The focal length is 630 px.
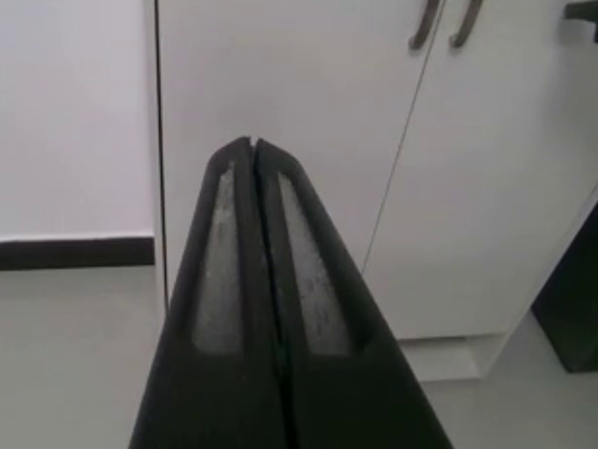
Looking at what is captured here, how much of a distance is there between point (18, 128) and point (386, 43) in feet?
1.838

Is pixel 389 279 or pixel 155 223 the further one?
pixel 389 279

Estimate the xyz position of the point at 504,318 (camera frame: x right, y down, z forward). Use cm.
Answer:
(27.6, 12.7, 93.4)

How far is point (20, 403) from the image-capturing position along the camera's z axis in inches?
35.98

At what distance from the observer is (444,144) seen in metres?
0.660

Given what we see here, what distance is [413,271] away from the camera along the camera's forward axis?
0.816 metres

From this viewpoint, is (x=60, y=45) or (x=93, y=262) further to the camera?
(x=93, y=262)

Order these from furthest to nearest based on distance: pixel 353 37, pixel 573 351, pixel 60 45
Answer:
pixel 573 351 → pixel 60 45 → pixel 353 37

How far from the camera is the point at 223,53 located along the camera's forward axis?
0.520 m

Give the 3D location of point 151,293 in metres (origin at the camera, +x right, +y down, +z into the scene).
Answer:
(-0.252, 0.118, 1.069)

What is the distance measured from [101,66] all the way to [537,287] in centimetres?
63.6

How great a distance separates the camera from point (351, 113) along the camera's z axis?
60.2cm

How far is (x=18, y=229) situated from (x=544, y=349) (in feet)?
2.934

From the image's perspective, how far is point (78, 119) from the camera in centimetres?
86.4

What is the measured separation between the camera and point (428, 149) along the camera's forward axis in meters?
0.662

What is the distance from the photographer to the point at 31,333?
0.986 meters

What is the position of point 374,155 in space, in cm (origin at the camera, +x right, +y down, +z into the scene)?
(7.3, -6.9, 65.2)

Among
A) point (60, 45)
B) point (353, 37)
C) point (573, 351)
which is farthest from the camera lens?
point (573, 351)

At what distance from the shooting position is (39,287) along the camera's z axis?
1.040 m

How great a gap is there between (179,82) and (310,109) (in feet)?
0.416

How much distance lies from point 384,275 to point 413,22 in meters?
0.353

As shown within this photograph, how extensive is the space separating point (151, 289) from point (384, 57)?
660 millimetres
